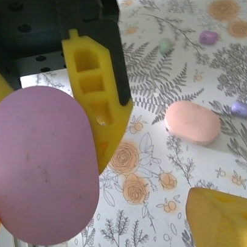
The salmon-pink case @ (192,122) has a width of 42 millimeters.
The physical length of the salmon-pink case @ (192,122) comes to roughly 59 millimeters.
